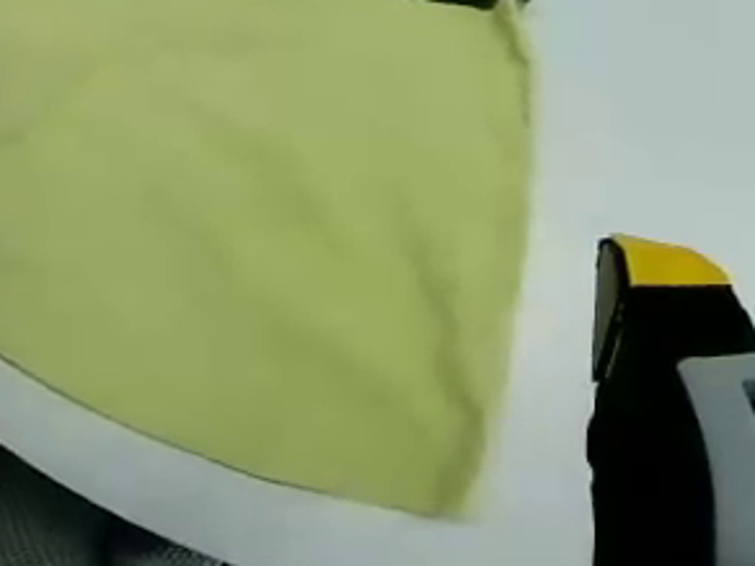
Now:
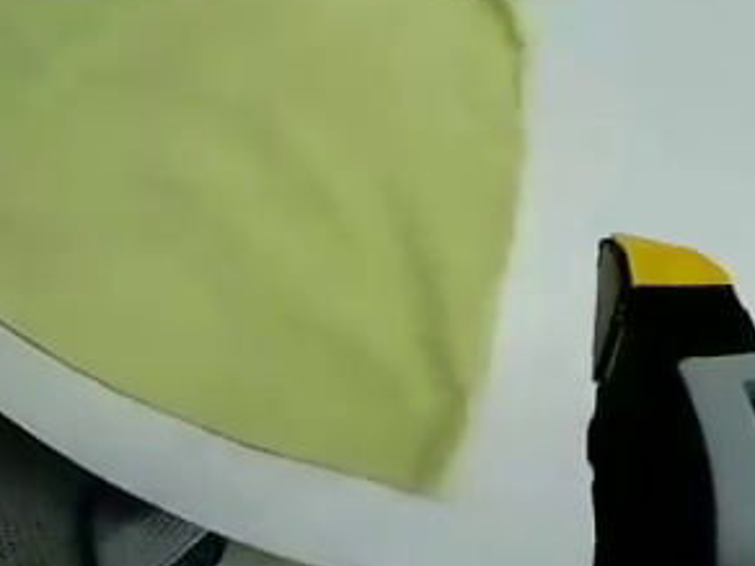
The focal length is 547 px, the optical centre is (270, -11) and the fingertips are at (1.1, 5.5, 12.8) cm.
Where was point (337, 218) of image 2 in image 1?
[341, 239]
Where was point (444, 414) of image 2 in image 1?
[461, 436]
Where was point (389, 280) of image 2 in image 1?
[399, 302]
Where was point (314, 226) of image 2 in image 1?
[317, 247]
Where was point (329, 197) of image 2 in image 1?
[333, 218]
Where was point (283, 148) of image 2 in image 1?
[286, 173]
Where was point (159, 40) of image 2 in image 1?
[157, 64]
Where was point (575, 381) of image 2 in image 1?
[576, 384]
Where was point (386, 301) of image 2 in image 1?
[397, 323]
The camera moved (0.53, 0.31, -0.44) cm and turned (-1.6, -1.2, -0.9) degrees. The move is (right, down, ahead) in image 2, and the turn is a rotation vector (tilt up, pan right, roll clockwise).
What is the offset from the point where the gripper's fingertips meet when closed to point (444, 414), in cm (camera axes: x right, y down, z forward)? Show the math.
In image 1: (461, 436)
Lens distortion: too large to triangulate
Depth by eye ≈ 13.9 cm
Right of the camera ≈ 6.0 cm
Down from the camera ≈ 14.7 cm
Offset = (right, down, depth) - fingertips = (6.0, 14.7, 13.9) - (1.1, 5.5, 12.8) = (4.9, 9.2, 1.1) cm
Is that point where the fingertips would close? no
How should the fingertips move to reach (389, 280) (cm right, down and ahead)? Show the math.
In image 1: (399, 302)
Lens distortion: too large to triangulate
Depth by eye ≈ 18.2 cm
Right of the camera ≈ 4.5 cm
Down from the camera ≈ 11.0 cm
Offset = (right, down, depth) - fingertips = (4.5, 11.0, 18.2) - (1.1, 5.5, 12.8) = (3.4, 5.5, 5.4) cm
Is that point where the fingertips would close? no
